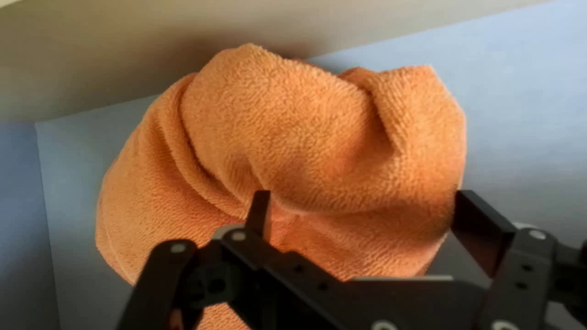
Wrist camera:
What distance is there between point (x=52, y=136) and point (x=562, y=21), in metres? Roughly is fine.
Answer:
0.51
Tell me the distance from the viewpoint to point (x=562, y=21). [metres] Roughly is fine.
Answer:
0.25
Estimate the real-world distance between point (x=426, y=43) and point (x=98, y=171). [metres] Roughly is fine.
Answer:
0.36
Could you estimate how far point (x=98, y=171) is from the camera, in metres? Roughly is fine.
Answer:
0.38
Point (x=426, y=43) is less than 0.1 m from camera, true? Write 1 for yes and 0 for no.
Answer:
0
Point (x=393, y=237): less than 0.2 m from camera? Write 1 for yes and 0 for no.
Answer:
1
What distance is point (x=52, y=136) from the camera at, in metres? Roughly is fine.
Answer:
0.40
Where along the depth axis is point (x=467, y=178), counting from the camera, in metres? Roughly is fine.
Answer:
0.28
